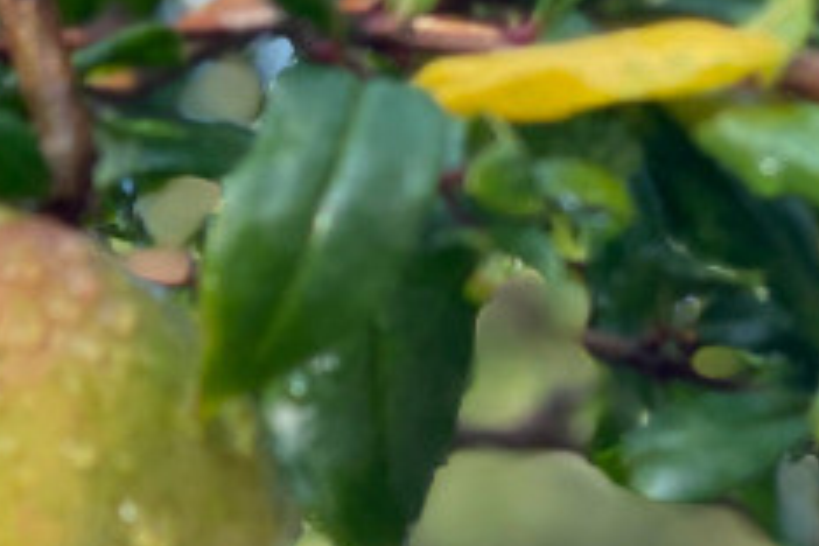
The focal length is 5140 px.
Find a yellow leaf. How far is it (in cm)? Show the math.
Location: (603, 71)
Edge pixels: (418, 85), (789, 47)
Size in pixels = sqrt((789 - 418)^2 + (85 - 47)^2) = 373 px
Actual size ≈ 3.3 cm
Distance from the camera = focal length * actual size / size in pixels = 5140 * 3.3 / 373 = 45.5 cm
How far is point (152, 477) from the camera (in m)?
0.469
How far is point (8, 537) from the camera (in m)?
0.461
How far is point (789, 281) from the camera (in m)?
0.527
